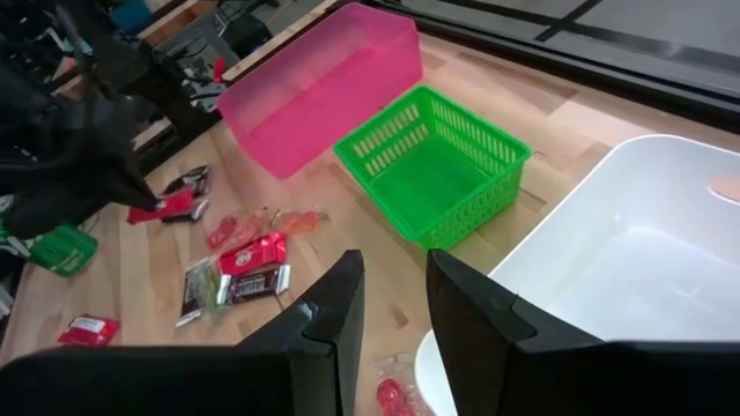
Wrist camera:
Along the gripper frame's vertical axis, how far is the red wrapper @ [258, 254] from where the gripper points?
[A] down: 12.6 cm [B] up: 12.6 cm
[A] down: 12.6 cm
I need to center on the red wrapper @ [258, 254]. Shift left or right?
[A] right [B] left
[B] left
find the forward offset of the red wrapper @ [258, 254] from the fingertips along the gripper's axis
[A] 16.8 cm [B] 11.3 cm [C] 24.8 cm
[C] 24.8 cm
